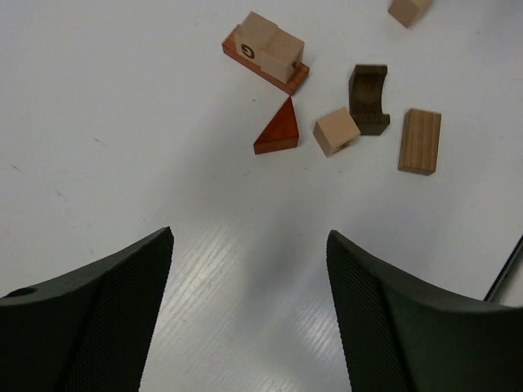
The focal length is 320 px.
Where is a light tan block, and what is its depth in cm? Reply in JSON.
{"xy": [337, 131], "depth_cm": 28.4}
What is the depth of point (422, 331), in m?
0.06
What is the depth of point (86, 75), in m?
0.34
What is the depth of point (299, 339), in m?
0.28
